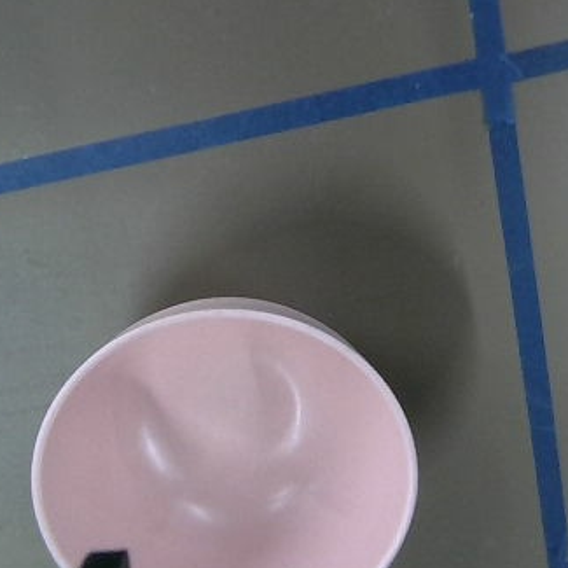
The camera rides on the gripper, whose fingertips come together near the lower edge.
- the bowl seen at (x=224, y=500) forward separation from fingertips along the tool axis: 14.2 cm.
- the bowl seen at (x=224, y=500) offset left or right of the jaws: Left 4.7 cm.
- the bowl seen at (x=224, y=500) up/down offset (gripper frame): Down 4.3 cm.
